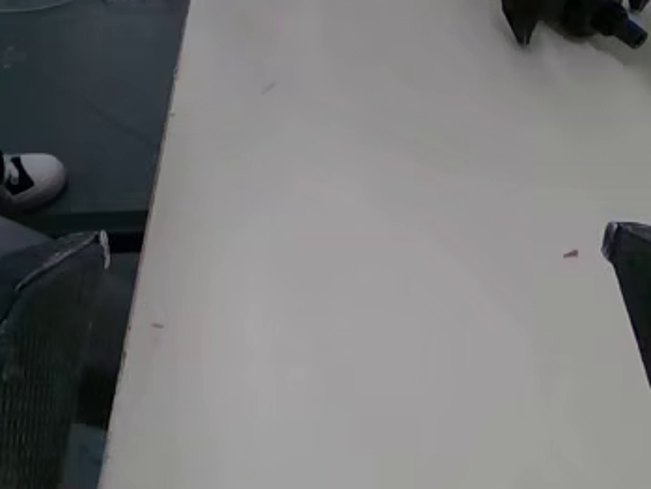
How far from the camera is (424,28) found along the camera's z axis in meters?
0.359

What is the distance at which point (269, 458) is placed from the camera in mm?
226

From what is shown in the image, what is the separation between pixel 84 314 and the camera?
94mm

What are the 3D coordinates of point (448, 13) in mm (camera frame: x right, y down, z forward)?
(62, -117, 367)

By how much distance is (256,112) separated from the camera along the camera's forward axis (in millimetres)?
320

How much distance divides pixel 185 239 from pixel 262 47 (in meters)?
0.120

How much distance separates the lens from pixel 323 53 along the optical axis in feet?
1.132

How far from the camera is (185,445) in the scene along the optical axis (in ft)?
0.744

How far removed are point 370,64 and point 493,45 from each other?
62 millimetres

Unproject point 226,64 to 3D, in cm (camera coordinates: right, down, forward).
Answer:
(-4.6, -8.5, 33.9)

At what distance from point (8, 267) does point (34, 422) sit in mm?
17

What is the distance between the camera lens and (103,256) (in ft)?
0.339

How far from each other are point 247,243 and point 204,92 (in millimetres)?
89

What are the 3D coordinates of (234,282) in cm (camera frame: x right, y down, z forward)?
(-3.3, 1.4, 26.5)

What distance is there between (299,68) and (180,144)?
0.235ft

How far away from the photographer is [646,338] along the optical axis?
0.098 m

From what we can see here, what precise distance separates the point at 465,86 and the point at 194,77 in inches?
4.87

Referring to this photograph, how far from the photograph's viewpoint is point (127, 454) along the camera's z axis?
224 mm
